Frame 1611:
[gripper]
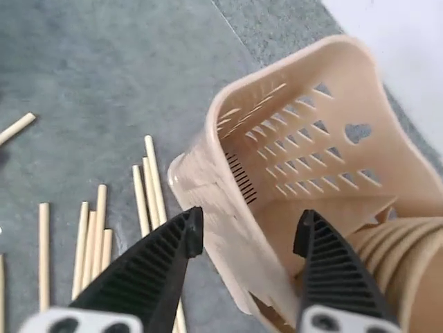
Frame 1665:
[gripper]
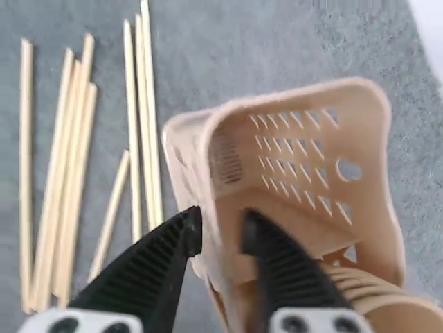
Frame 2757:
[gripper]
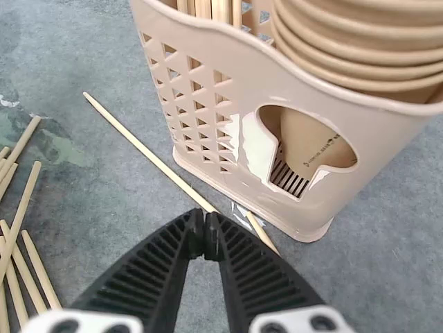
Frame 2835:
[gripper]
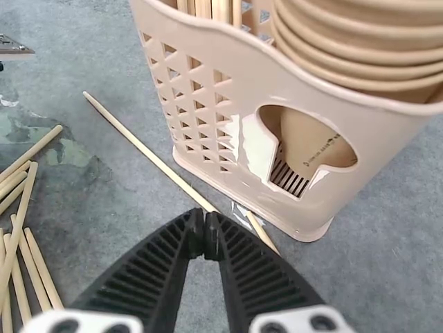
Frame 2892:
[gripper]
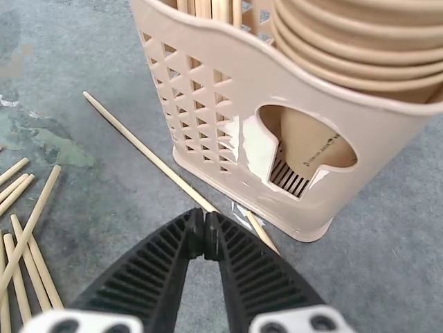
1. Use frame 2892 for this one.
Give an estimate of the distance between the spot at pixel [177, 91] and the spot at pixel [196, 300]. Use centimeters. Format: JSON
{"estimate_cm": 14.2}
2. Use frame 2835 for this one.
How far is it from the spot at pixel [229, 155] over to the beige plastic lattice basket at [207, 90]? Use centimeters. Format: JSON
{"estimate_cm": 5.6}
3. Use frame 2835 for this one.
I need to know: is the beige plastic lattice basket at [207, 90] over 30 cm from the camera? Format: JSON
{"estimate": false}
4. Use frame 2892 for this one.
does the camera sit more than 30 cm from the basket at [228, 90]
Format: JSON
{"estimate": false}
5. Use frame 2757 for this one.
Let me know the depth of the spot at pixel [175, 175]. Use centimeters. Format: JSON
{"estimate_cm": 26.4}
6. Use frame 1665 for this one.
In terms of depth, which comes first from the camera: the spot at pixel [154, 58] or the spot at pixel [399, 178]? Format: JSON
{"estimate": "spot at pixel [154, 58]"}
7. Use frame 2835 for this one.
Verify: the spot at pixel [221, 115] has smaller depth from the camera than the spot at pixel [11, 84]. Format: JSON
{"estimate": true}
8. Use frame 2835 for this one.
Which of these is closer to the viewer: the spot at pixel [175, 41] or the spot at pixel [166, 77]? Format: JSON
{"estimate": "spot at pixel [175, 41]"}
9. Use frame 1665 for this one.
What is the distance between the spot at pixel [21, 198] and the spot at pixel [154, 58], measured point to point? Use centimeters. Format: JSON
{"estimate_cm": 14.3}
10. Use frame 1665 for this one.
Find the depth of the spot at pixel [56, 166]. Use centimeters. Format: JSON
{"estimate_cm": 23.3}
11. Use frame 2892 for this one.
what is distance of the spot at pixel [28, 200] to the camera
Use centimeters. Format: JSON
{"estimate_cm": 25.6}
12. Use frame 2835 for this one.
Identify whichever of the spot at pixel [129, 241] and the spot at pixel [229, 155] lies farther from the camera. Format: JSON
{"estimate": "spot at pixel [129, 241]"}
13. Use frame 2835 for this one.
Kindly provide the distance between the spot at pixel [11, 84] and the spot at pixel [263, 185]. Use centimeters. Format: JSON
{"estimate_cm": 28.2}
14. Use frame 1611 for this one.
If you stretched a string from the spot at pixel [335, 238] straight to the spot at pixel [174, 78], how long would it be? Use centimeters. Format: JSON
{"estimate_cm": 19.6}
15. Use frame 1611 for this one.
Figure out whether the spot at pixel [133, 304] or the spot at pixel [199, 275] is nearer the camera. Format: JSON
{"estimate": "spot at pixel [133, 304]"}
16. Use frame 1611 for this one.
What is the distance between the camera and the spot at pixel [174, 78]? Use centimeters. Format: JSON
{"estimate_cm": 25.8}
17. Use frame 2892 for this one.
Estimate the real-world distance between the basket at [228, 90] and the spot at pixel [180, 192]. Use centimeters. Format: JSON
{"estimate_cm": 13.3}
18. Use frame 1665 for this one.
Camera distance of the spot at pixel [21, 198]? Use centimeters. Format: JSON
{"estimate_cm": 22.9}
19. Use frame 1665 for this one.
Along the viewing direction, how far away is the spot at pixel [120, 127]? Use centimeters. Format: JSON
{"estimate_cm": 24.3}
